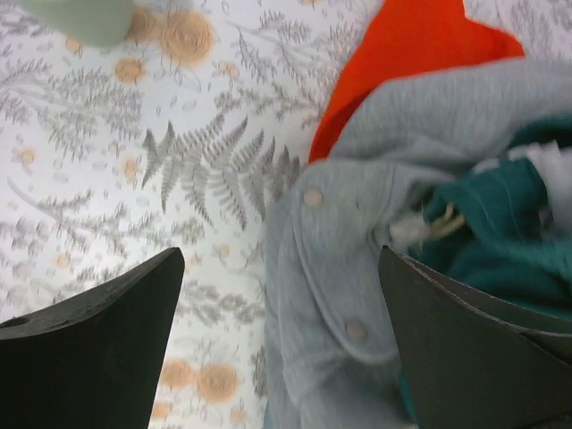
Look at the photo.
Q1. In this photo, does the surface at (382, 163) lie less than 0.5 metres from the point the shot was taken from?
A1. Yes

Q2. How much distance separates the camera from the surface at (177, 217)? Answer in a sentence.
A2. It's about 0.311 metres away.

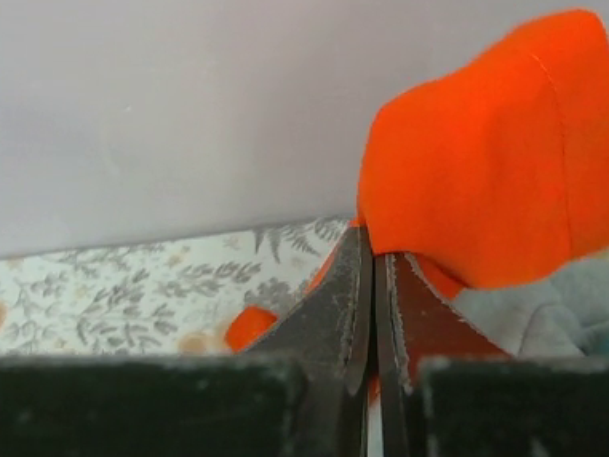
Q3. In this photo, does the surface at (42, 352) lie less than 0.27 metres from the point the shot was taken from?
A3. No

Q4. How much distance separates the camera from the surface at (80, 302)? Answer in a sentence.
A4. It's about 0.669 metres away.

